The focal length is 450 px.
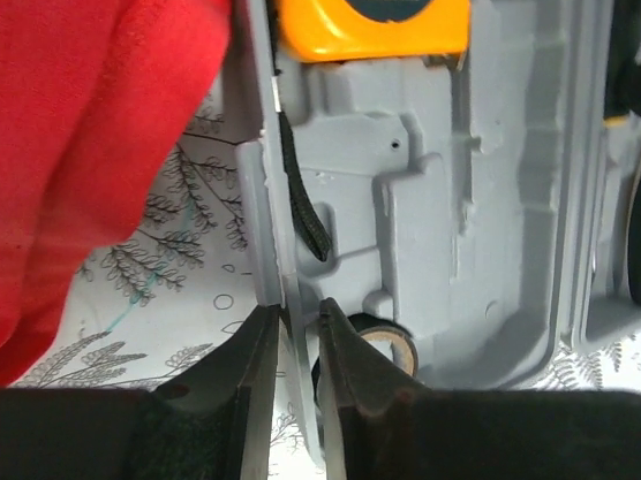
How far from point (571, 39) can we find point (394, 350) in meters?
0.13

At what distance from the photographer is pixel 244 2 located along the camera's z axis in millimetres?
109

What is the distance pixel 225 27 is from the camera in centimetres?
10.4

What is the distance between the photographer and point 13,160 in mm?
77

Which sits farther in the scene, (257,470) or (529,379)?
(529,379)

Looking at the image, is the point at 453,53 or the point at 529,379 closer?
the point at 453,53

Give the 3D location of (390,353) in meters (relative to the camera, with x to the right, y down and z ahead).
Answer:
(0.026, 0.042, 0.165)

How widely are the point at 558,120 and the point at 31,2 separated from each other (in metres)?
0.17

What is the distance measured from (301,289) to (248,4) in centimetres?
8.4

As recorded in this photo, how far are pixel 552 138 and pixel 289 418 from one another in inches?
5.77

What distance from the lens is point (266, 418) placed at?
0.09 meters

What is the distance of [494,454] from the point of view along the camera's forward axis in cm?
3.1

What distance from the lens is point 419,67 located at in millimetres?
137

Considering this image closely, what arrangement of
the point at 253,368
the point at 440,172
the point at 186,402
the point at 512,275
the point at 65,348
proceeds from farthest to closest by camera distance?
1. the point at 512,275
2. the point at 440,172
3. the point at 65,348
4. the point at 253,368
5. the point at 186,402

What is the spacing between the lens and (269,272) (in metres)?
0.13

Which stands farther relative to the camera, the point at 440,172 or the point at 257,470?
the point at 440,172

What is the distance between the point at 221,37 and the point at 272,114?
24 millimetres

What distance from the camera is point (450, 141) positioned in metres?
0.15

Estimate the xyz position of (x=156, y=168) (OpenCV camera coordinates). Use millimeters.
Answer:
(-36, -15, 96)

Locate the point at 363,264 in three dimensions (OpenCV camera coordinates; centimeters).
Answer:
(1.5, 0.8, 15.5)

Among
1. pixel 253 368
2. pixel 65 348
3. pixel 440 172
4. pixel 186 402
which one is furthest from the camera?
pixel 440 172

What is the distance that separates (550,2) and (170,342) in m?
0.17

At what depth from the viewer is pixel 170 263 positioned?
0.14 metres
